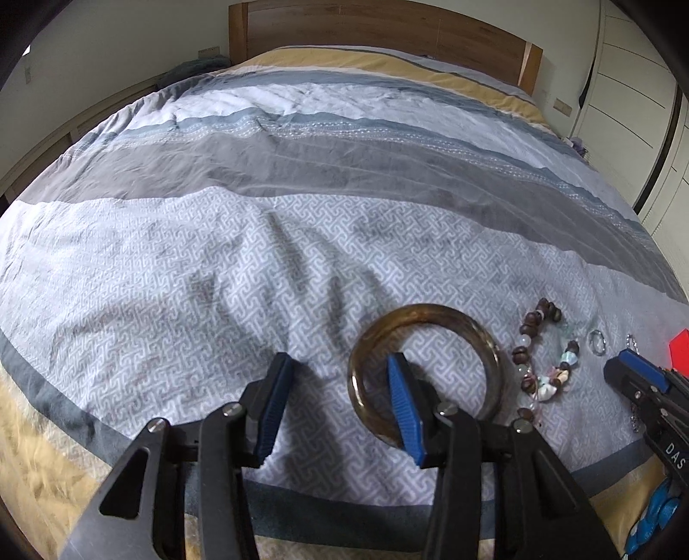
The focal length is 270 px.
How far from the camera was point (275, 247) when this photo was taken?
14.5 centimetres

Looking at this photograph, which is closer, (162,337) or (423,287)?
(162,337)

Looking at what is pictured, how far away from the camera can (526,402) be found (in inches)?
4.07

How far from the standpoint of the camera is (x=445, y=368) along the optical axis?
11.3 cm

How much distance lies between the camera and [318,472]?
8.3 centimetres

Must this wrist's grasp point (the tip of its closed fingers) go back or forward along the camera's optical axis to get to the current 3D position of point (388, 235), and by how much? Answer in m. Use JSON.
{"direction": "forward", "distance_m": 0.032}

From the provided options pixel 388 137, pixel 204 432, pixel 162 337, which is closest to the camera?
pixel 204 432

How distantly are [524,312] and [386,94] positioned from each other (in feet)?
1.961

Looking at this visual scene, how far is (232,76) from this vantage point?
0.731 m

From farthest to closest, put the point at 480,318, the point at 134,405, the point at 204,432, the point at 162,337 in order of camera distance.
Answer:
1. the point at 480,318
2. the point at 162,337
3. the point at 134,405
4. the point at 204,432

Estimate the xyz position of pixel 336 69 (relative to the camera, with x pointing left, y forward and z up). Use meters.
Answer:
(0.017, 0.765, 0.861)

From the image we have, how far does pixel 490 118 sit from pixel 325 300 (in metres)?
0.743

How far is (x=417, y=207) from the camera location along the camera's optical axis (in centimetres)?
17.8

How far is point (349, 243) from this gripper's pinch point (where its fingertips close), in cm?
6.8

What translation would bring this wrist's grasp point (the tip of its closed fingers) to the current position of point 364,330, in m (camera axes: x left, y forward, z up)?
(-0.011, -0.010, 0.016)

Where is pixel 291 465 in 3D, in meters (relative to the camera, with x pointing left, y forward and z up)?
(0.019, 0.084, -0.067)

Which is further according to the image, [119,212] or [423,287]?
[119,212]

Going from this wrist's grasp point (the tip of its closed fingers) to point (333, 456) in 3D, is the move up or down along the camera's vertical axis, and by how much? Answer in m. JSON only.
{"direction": "down", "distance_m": 0.029}

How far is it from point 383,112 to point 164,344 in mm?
463

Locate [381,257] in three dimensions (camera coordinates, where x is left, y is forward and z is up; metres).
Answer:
(-0.023, 0.151, 0.019)

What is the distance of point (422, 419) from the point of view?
71mm

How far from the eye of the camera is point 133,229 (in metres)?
0.157

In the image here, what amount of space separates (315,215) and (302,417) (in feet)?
0.415

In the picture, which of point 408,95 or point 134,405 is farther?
point 408,95

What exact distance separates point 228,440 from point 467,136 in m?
0.496

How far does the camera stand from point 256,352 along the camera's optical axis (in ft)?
0.361

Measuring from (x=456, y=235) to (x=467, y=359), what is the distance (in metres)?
0.088
